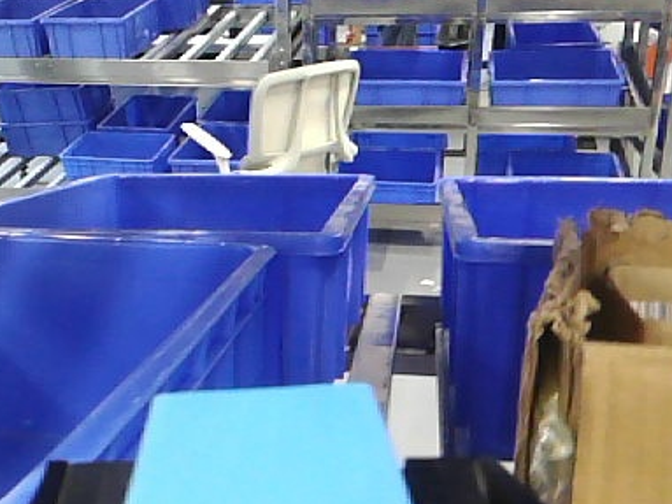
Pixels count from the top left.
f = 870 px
Estimate the real-world distance between the white chair near 314,115 and the spot at pixel 302,234. Use cm. -> 156.2 cm
How far is the white chair near 314,115 from me, looking through this camera (cm)? -> 216.3 cm
Tell me the distance between the spot at pixel 611,102 and the spot at pixel 534,260. Use cm. -> 212.5 cm
How much farther into the scene does the spot at pixel 534,260 lie than the spot at pixel 337,443 (cm)? -> 52.9 cm
From the camera, how far is the spot at pixel 611,102 (cm)? -> 260.6 cm
So how far away from us is the spot at pixel 302,234 in this picture (cm)? -> 63.6 cm
Please tell me the depth of the spot at pixel 113,244 as seen from the camera. Use cm. -> 61.4 cm
